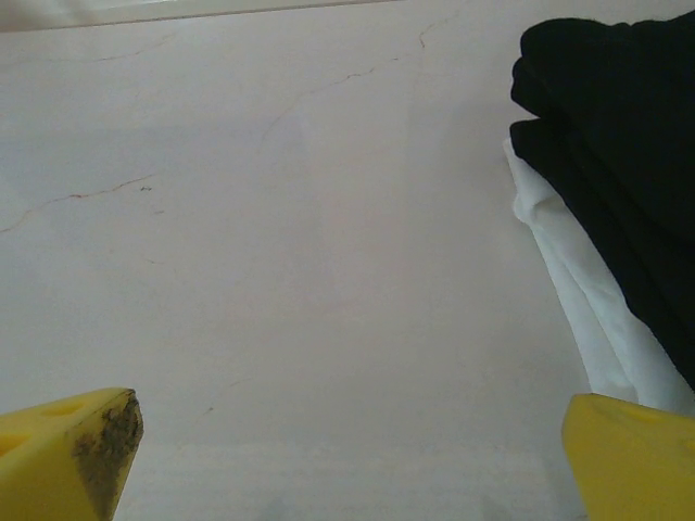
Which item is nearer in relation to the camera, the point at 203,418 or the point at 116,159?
the point at 203,418

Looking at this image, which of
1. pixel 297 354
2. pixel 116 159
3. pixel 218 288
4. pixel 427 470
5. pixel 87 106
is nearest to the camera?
pixel 427 470

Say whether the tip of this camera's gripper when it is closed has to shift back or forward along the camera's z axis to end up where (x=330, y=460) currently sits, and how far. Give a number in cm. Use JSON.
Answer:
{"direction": "forward", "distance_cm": 5.0}

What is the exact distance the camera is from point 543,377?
153 mm

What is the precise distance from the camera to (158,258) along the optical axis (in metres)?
0.207

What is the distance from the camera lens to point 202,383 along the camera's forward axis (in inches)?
6.49

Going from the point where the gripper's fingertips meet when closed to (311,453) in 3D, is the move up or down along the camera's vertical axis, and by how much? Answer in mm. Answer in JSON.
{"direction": "down", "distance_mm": 32}

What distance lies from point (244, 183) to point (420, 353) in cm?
13.4

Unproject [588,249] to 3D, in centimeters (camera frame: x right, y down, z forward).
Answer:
(8.9, -0.4, 15.5)

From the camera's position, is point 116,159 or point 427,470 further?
point 116,159

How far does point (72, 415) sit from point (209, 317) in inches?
4.21

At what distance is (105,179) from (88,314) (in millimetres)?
96

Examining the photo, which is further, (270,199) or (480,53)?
(480,53)

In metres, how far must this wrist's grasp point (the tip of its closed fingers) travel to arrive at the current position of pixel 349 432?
0.061

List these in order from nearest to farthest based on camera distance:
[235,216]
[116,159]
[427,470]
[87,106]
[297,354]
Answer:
[427,470] < [297,354] < [235,216] < [116,159] < [87,106]

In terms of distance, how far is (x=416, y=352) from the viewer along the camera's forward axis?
0.164 meters

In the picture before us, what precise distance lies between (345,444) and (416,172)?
0.141 meters

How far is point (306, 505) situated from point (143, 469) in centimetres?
5.9

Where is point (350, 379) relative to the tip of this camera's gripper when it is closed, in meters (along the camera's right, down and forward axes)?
(0.000, 0.011, 0.066)

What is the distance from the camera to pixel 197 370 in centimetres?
16.9

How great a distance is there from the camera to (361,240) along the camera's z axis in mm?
201

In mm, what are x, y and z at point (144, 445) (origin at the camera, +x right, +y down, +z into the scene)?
(-72, 67, 152)

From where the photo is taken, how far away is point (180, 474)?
0.476ft

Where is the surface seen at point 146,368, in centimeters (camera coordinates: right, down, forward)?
(-8.1, 4.4, 17.1)

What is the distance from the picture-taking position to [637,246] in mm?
127

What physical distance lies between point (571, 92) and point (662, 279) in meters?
0.069

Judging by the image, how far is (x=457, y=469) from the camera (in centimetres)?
13.8
